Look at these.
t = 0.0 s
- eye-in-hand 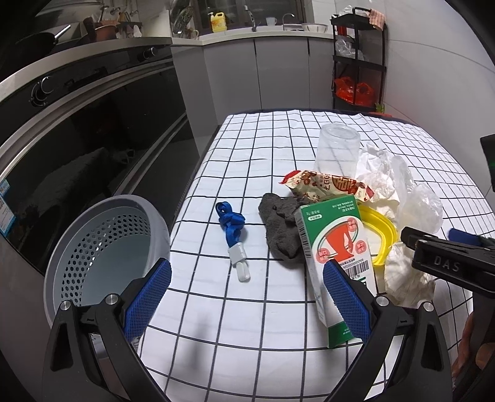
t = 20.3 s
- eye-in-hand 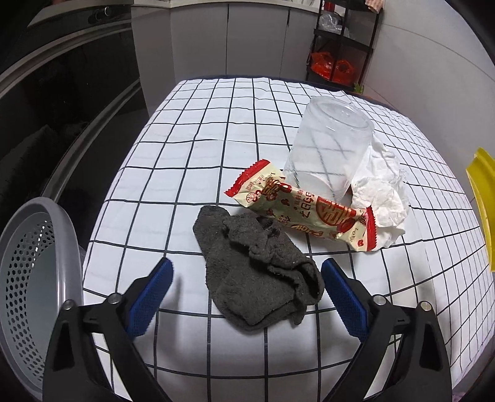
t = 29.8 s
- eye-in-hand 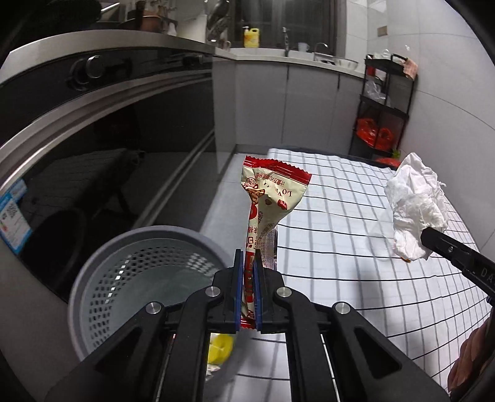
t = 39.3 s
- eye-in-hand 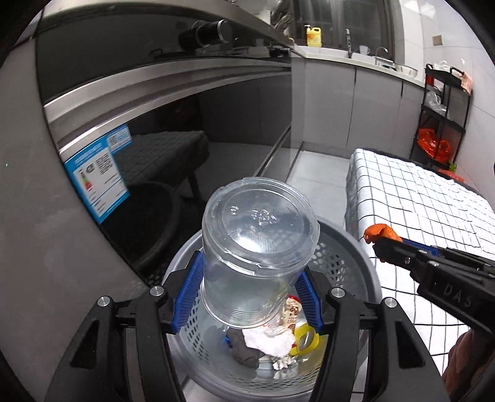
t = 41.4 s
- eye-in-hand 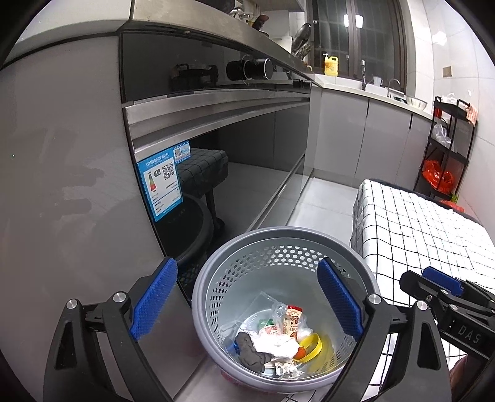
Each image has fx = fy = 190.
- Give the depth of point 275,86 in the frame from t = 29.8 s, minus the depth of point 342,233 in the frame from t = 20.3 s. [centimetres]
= 98.3
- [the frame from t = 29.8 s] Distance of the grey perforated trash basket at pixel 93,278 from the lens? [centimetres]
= 21.3
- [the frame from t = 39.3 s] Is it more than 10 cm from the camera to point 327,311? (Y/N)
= N
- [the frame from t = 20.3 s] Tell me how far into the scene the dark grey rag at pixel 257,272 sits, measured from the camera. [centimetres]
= 10.7
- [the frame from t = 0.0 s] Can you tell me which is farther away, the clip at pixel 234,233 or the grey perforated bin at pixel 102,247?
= grey perforated bin
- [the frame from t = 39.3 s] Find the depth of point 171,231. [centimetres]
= 24.5
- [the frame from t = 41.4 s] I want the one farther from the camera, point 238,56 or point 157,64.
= point 238,56
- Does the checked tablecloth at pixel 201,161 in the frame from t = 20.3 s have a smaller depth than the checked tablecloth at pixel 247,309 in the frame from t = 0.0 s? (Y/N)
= N
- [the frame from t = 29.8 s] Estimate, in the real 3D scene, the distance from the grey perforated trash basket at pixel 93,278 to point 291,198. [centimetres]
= 31.6
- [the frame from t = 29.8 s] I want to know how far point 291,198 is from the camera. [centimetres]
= 11.3
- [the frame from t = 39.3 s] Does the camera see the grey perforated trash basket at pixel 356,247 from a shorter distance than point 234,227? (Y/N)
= N
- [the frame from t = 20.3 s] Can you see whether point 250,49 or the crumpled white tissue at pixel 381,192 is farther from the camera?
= point 250,49
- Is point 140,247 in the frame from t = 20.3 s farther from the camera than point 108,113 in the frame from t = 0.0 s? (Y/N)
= N
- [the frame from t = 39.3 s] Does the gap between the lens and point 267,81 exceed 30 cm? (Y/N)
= Y
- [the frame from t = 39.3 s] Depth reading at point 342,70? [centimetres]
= 90.2
